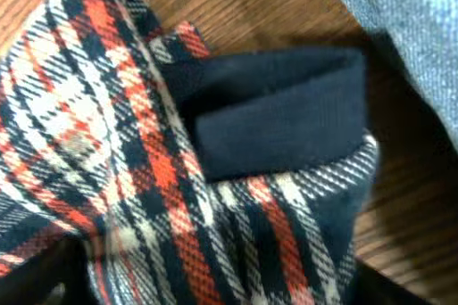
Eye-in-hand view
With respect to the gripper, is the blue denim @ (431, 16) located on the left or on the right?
Right
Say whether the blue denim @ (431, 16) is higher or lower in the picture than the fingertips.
Higher
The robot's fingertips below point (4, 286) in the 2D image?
No
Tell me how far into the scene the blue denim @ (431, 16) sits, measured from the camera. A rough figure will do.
2 inches
